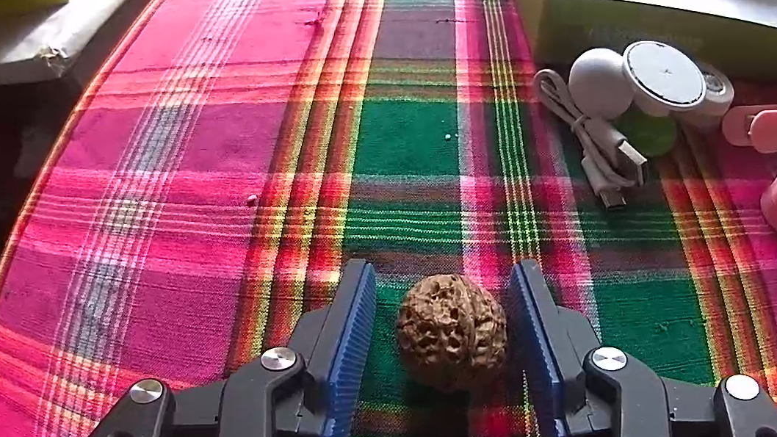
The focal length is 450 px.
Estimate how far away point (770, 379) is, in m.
0.105
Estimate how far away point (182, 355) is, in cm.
10.9
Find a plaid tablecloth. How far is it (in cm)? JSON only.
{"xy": [266, 114], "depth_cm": 17.1}
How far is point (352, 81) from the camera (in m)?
0.185
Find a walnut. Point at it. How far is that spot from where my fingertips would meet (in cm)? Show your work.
Where the fingertips would meet: pixel (440, 275), depth ≈ 13.1 cm
Walnut: pixel (453, 331), depth ≈ 10.0 cm
Forward = object depth - fingertip depth = 10.0 - 13.1 = -3.1 cm
Right of the fingertips ≈ 0.3 cm
Down from the fingertips ≈ 0.6 cm
Straight-line distance = √(forward² + right² + down²) = √((-3.1)² + 0.3² + 0.6²) = 3.2 cm
